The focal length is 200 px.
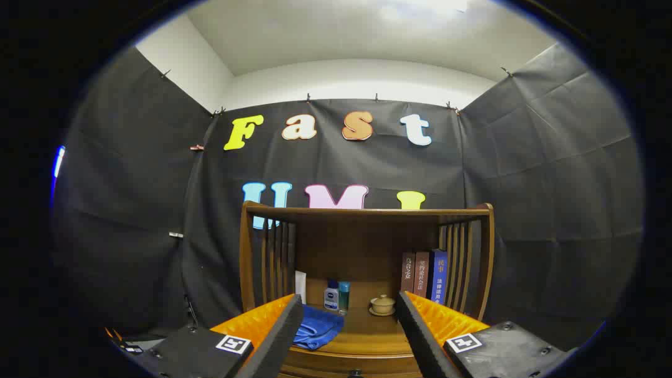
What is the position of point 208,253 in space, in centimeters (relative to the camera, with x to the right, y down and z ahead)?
(-85.0, 44.8, 107.9)

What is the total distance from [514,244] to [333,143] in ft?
3.980

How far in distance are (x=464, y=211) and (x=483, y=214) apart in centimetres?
5.5

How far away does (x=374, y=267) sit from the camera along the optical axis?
0.668 m

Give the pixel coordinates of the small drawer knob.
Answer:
(354, 375)

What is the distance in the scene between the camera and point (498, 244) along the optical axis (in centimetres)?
73.9

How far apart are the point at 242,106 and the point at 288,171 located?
1.035 meters

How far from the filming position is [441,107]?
4.279ft

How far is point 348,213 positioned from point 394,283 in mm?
440

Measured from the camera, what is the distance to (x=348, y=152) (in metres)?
1.230

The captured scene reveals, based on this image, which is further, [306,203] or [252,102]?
[252,102]

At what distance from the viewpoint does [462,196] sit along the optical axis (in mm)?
1057

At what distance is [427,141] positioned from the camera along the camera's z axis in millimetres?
1208

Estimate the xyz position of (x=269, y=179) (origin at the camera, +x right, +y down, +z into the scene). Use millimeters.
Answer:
(-414, -75, 1217)

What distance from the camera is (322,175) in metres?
1.193

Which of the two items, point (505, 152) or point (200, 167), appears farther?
point (200, 167)

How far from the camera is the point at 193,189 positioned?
3.859 feet

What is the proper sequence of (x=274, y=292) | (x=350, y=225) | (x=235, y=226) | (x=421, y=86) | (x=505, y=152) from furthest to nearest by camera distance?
1. (x=421, y=86)
2. (x=235, y=226)
3. (x=505, y=152)
4. (x=350, y=225)
5. (x=274, y=292)
